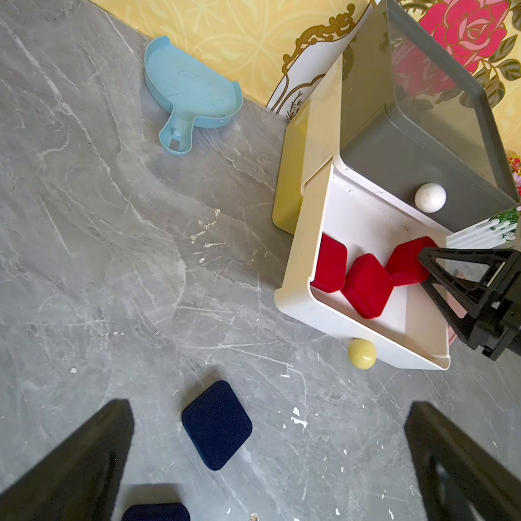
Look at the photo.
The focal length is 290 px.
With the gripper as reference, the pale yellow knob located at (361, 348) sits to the right.
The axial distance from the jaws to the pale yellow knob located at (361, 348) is 6.1 inches.
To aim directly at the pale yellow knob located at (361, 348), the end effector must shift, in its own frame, down.
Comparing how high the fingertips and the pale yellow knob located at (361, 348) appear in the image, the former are lower.
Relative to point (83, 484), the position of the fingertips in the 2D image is higher.
